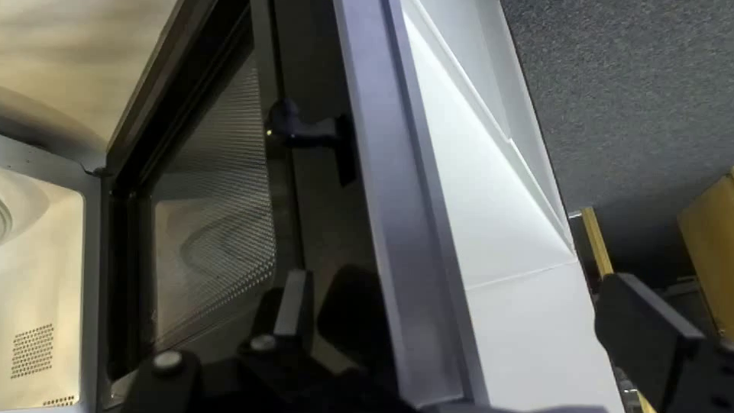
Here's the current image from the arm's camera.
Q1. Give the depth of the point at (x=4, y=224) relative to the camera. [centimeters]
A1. roughly 44.2 cm

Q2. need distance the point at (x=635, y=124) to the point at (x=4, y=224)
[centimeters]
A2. roughly 292.2 cm

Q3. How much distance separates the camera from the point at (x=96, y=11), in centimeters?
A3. roughly 32.0 cm

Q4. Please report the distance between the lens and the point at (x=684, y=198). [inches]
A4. roughly 163.1 in

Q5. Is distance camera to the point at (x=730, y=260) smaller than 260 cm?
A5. no

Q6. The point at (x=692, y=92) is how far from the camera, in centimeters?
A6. roughly 255.0 cm

